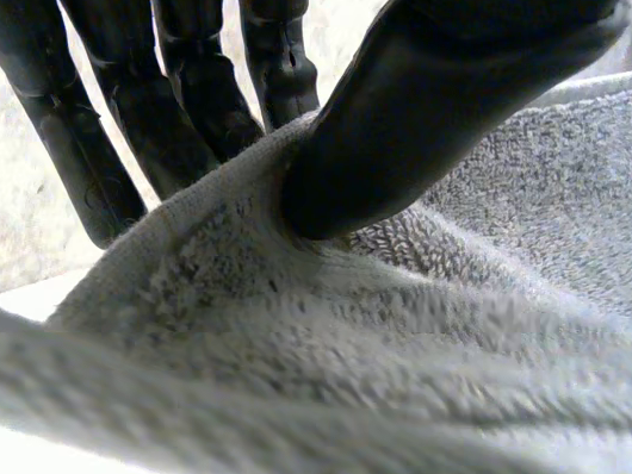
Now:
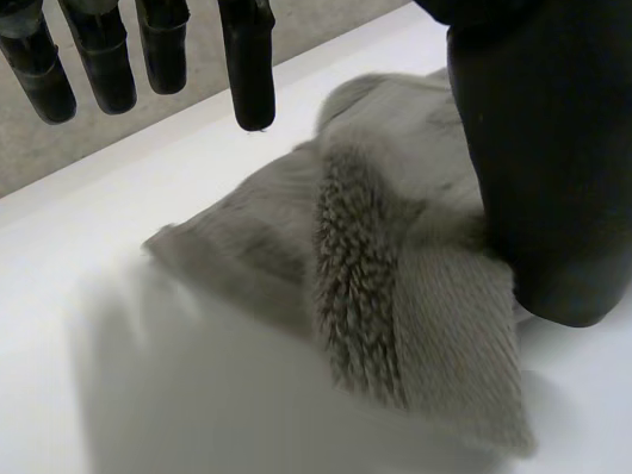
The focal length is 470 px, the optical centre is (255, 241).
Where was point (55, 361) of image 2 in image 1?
out of view
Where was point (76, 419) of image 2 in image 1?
out of view
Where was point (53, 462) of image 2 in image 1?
out of view
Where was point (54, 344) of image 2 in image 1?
out of view
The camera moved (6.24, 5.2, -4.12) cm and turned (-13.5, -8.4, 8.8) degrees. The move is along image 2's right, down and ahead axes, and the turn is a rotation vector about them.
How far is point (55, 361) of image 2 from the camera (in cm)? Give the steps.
Same point in image 1: out of view, so can't triangulate
Depth by eye ≈ 27.4 cm
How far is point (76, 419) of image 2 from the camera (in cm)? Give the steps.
Same point in image 1: out of view, so can't triangulate
Depth by eye ≈ 23.7 cm
